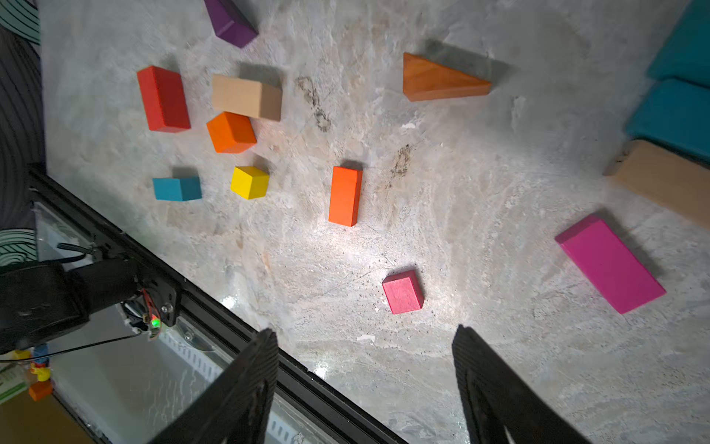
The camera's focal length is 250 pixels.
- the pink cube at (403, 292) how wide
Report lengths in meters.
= 0.032
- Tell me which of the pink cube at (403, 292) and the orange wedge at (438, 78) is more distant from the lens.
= pink cube
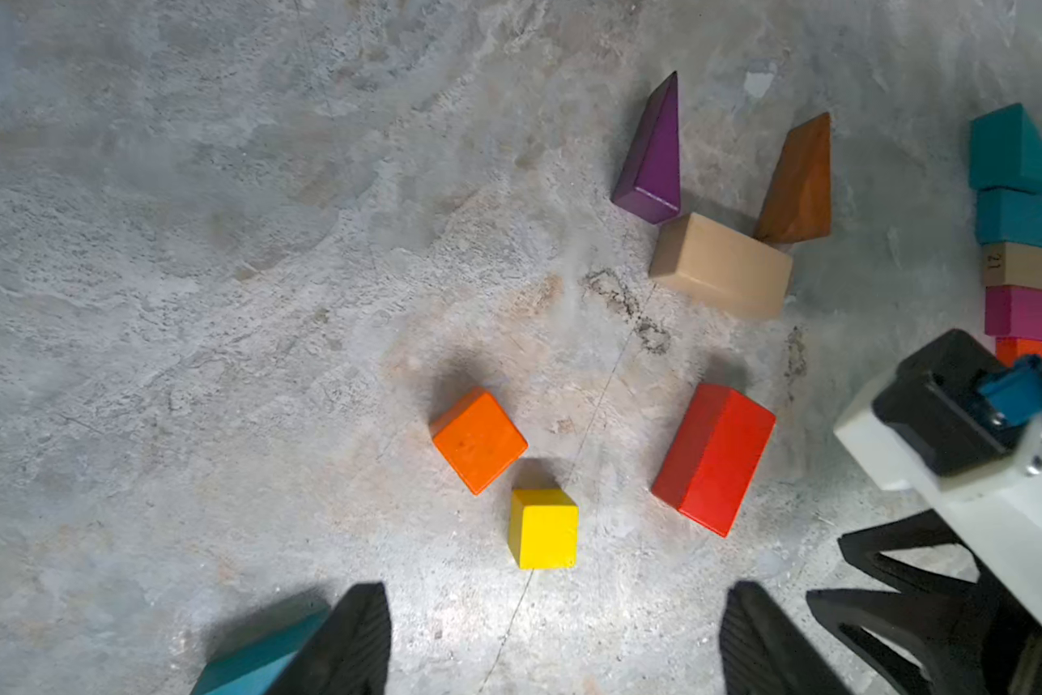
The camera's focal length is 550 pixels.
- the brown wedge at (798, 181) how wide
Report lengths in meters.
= 0.031
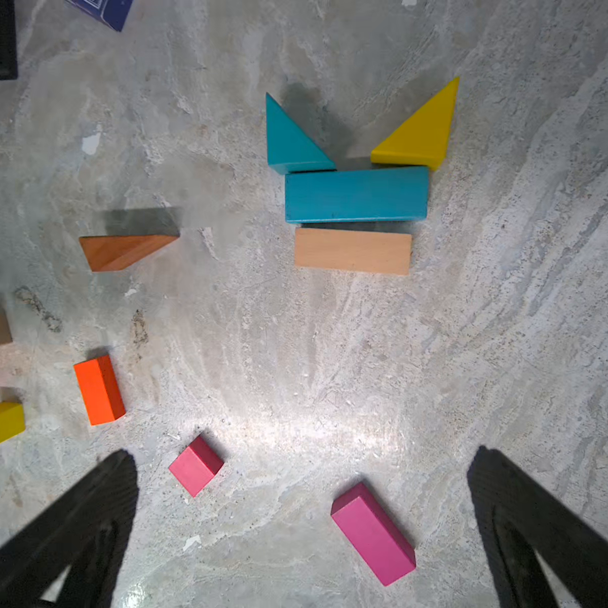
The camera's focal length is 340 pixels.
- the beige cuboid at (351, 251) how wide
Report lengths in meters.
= 0.024
